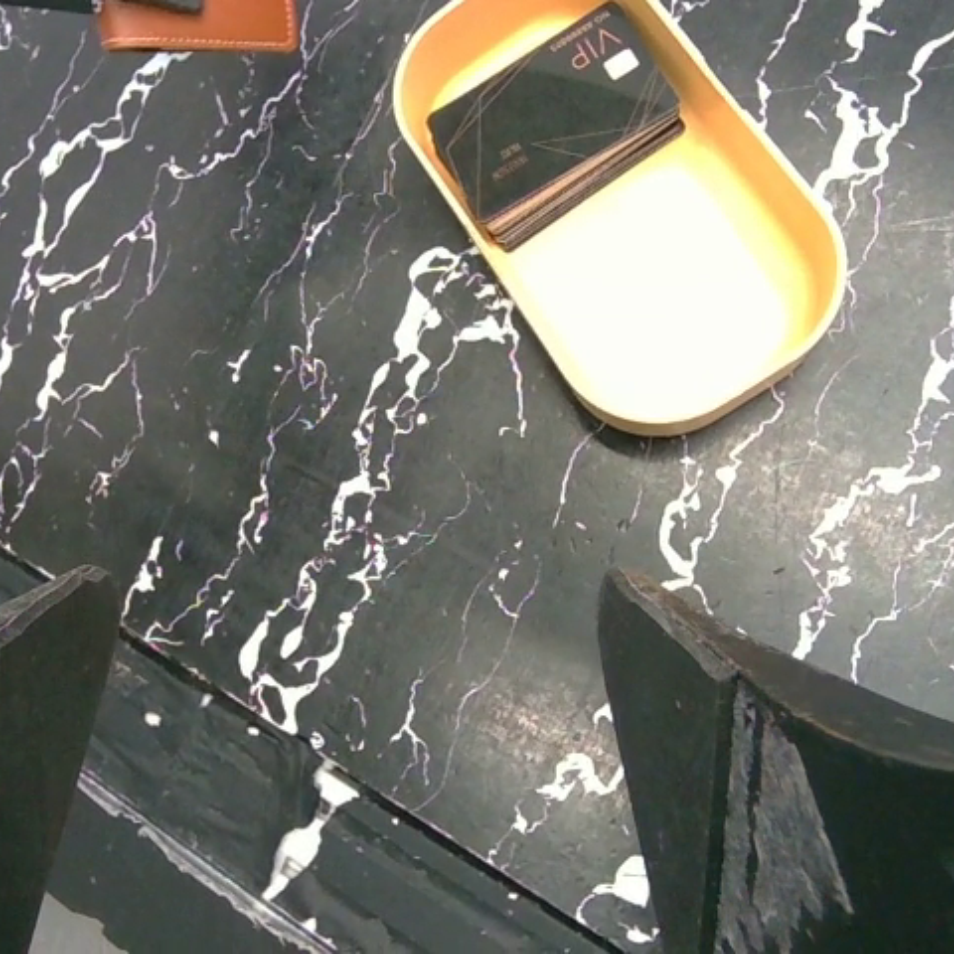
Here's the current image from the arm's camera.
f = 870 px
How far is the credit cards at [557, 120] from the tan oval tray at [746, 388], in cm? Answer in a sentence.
The estimated distance from the tan oval tray at [746, 388] to the credit cards at [557, 120] is 13.1 cm.
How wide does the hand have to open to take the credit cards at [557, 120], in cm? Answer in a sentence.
The credit cards at [557, 120] is approximately 8.3 cm in width.
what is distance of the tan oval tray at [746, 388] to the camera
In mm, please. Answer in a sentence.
From the viewpoint of this photo, the tan oval tray at [746, 388] is 286 mm away.
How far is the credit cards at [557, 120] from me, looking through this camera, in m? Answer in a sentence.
From the viewpoint of this photo, the credit cards at [557, 120] is 0.333 m away.
